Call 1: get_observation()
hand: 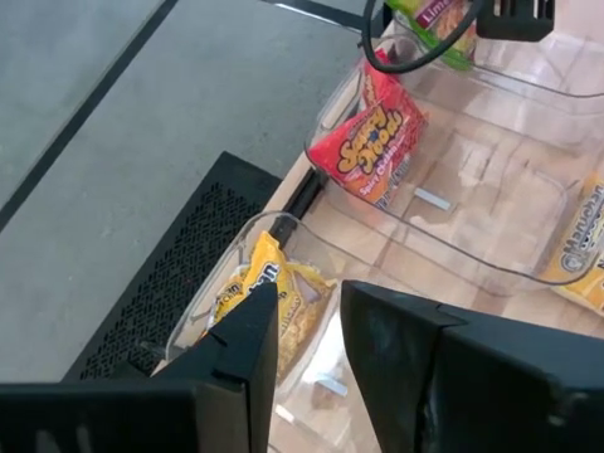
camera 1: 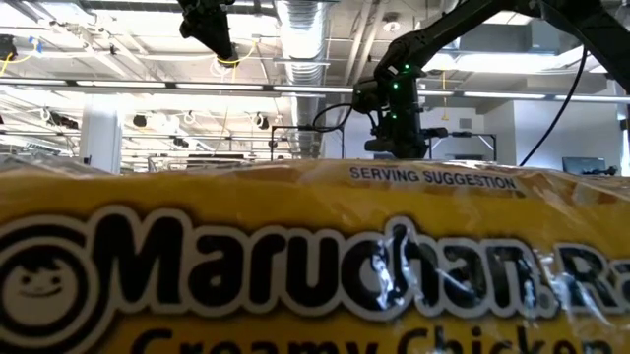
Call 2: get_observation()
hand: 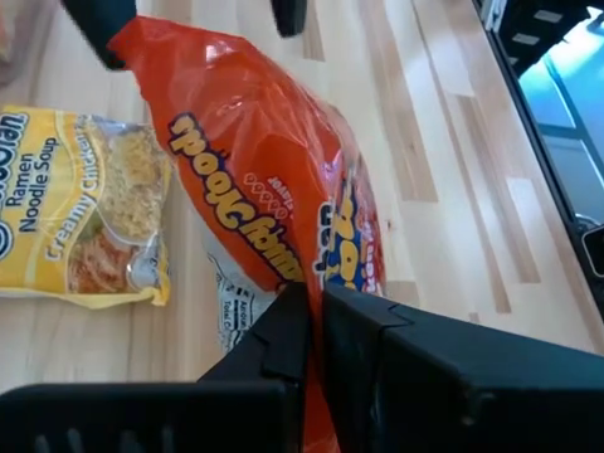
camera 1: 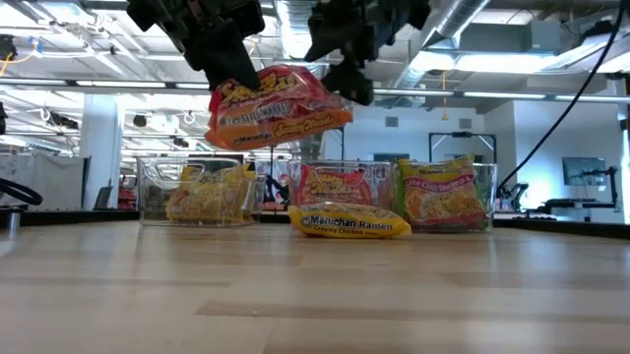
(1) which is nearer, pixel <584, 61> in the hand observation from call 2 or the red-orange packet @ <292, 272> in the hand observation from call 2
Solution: red-orange packet @ <292, 272> in the hand observation from call 2
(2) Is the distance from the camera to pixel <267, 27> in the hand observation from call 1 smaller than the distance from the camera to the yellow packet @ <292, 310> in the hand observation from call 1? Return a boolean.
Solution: false
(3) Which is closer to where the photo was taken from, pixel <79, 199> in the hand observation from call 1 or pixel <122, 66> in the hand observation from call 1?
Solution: pixel <79, 199> in the hand observation from call 1
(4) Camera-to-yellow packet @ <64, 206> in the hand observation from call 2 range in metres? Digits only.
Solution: 0.22
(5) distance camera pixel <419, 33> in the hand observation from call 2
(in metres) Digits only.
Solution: 0.50
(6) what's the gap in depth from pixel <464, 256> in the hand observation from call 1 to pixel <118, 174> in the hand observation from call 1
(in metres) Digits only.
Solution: 1.09
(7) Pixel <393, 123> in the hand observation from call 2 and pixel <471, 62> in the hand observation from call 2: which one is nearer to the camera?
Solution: pixel <393, 123> in the hand observation from call 2
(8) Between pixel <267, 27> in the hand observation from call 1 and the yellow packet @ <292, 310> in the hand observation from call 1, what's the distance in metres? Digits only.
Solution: 1.61
